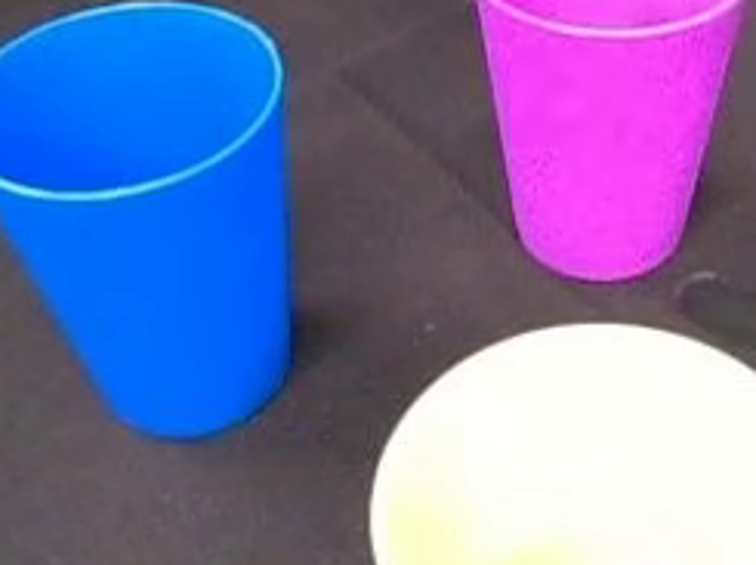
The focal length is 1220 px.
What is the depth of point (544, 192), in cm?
29.5
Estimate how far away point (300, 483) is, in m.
0.267
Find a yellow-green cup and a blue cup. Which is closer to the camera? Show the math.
Yellow-green cup: at (612, 526), depth ~ 18.2 cm
Blue cup: at (118, 134), depth ~ 27.1 cm
Depths: 18.2 < 27.1
Closer to the camera: yellow-green cup
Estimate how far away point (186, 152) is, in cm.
27.7
